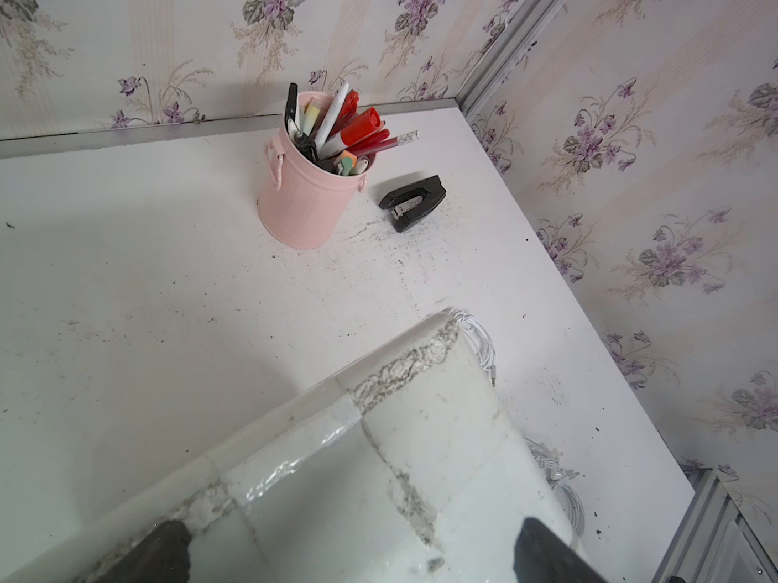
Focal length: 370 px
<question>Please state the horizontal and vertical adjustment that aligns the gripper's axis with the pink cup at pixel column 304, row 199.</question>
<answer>left: 4.4 cm, up: 2.9 cm</answer>
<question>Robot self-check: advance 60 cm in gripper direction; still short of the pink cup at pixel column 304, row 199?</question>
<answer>no</answer>
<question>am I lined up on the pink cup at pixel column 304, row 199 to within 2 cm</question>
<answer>no</answer>
